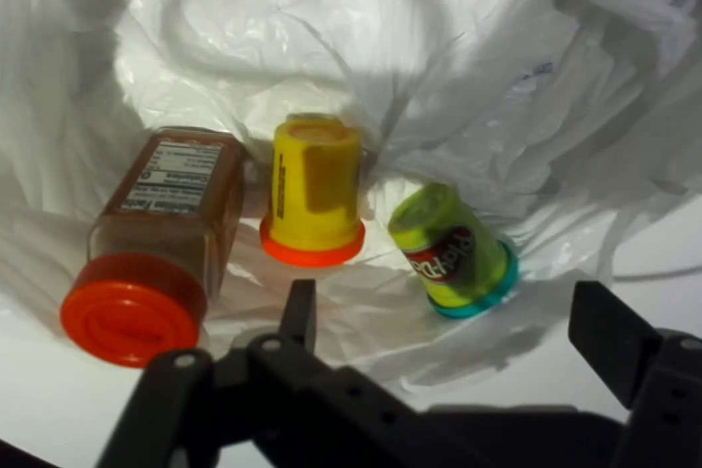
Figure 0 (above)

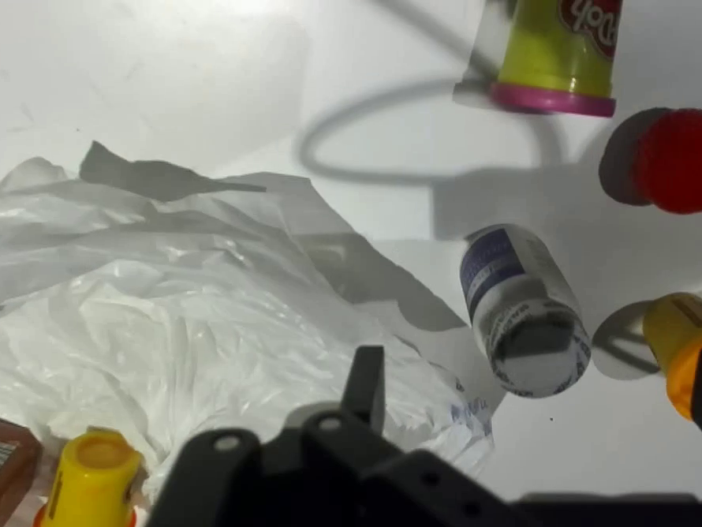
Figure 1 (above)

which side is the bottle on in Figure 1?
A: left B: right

B

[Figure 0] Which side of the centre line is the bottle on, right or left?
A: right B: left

B

